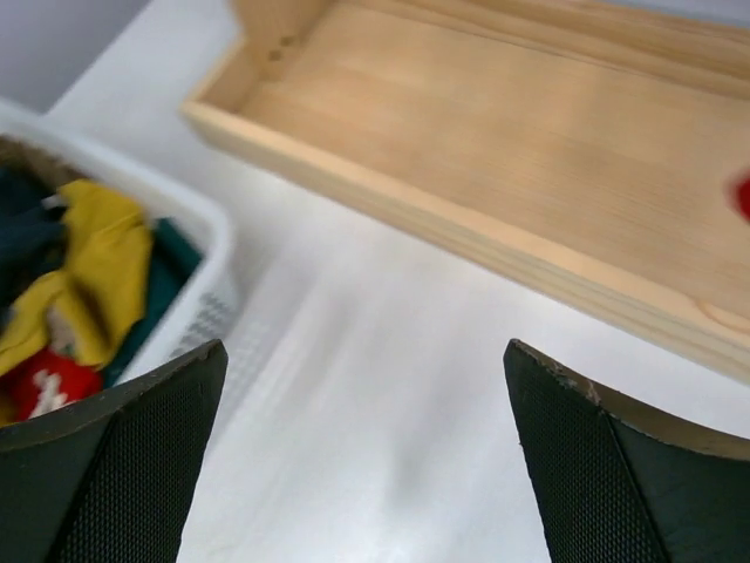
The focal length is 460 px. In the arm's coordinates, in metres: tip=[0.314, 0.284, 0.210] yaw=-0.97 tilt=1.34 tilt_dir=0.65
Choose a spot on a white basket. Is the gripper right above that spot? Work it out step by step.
White basket: at (162, 198)
Where the gripper would land: (422, 435)
Offset right in the picture ≈ -0.167 m
Offset up in the picture ≈ 0.152 m
Picture right, in the arm's axes = (cos(yaw), sin(yaw)) = (cos(-0.97), sin(-0.97)) = (0.565, -0.825)
Picture up, in the arm's axes = (-sin(yaw), cos(yaw)) = (0.825, 0.565)
Move = offset right × picture right + offset up × picture up = -0.167 × (0.565, -0.825) + 0.152 × (0.825, 0.565) = (0.031, 0.224) m
Target = tip + move = (0.314, 0.284) + (0.031, 0.224) = (0.345, 0.508) m
Length of the move = √(0.031² + 0.224²) = 0.226 m
Lined up (within 0.02 m)? 0.226 ≥ 0.02, so no
